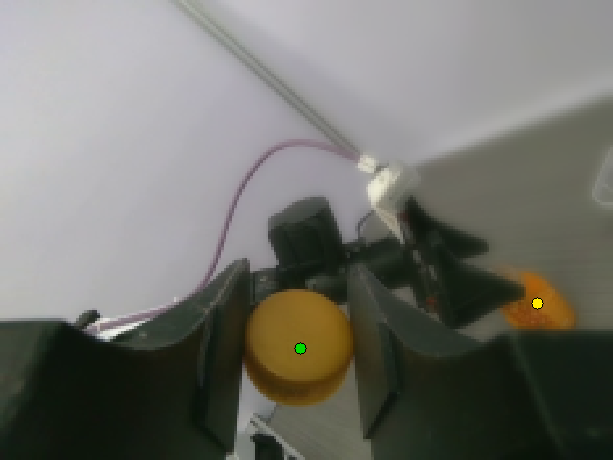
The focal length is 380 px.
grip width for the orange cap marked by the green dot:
3.6 centimeters.
